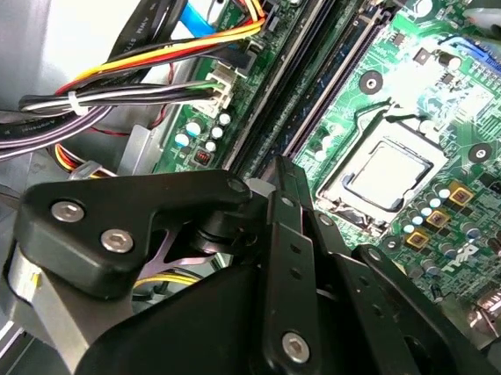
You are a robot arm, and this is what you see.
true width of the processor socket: 6.7 centimeters
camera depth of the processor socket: 19.4 centimeters
